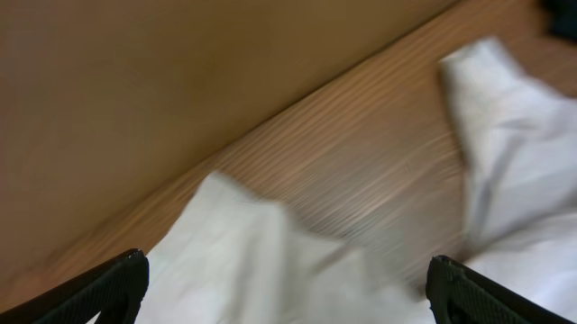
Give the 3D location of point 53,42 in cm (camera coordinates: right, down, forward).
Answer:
(-12.9, -6.6, 15.9)

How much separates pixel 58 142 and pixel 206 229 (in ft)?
0.548

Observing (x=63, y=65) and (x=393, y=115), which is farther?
(x=393, y=115)

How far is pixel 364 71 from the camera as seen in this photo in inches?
14.50

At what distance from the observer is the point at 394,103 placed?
0.347 m

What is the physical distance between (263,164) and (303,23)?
0.159 m

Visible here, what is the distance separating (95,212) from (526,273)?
1.463 feet

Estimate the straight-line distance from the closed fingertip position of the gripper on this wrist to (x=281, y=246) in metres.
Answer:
0.225

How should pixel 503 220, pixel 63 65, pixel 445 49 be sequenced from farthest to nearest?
pixel 445 49, pixel 503 220, pixel 63 65

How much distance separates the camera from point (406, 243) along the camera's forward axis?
293mm

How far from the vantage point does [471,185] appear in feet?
0.989

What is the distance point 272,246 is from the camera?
314 millimetres

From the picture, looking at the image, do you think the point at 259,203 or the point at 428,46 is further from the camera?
the point at 428,46

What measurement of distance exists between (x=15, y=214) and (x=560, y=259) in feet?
1.617

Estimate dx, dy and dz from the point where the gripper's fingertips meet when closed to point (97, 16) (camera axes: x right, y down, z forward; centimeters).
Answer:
(-10.5, -11.5, 6.5)

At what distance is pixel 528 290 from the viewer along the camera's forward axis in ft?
0.862

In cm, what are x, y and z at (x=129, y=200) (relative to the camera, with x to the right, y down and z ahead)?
(-19.0, 4.4, 34.5)

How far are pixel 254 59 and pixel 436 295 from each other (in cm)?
23.3

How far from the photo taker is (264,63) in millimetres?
276

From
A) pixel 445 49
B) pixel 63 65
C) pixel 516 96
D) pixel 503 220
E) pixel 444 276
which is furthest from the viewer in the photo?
pixel 445 49

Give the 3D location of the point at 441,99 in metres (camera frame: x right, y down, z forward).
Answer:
(0.177, -0.074, 0.339)

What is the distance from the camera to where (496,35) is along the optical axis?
0.354m

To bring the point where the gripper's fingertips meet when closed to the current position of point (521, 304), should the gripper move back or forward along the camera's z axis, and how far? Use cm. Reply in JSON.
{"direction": "back", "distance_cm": 3.3}

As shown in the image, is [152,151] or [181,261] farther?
[181,261]

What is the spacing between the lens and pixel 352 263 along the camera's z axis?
29.5 centimetres

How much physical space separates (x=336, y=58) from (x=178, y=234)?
0.900 ft

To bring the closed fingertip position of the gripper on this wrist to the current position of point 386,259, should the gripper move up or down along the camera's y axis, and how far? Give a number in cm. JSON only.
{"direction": "down", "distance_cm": 6.3}
